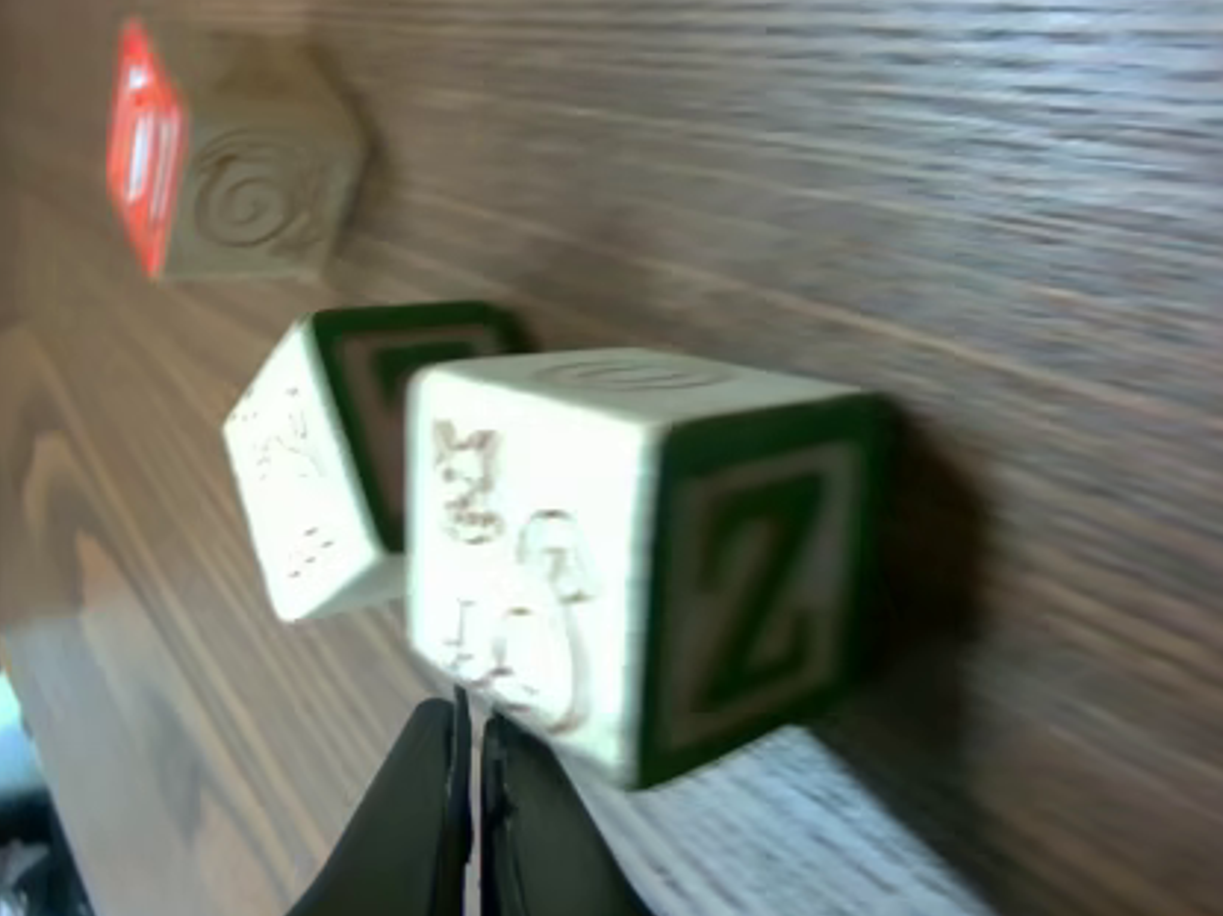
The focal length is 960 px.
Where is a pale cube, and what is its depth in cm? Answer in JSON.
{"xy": [643, 481], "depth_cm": 7.0}
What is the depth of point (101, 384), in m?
0.302
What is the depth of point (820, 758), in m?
0.094
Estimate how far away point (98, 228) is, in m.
0.283
